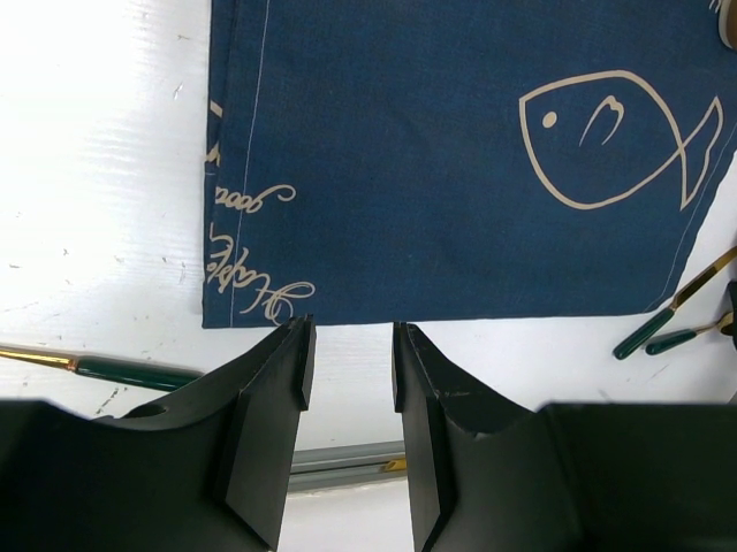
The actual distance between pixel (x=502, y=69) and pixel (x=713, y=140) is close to twenty-five centimetres.
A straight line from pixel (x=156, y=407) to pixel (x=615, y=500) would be seven centimetres long.
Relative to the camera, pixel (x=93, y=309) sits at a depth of twenty-seven centimetres.
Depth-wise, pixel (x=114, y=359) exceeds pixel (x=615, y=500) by twenty-six centimetres.
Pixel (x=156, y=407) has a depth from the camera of eight centimetres.
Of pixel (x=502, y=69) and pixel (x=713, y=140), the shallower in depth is pixel (x=502, y=69).
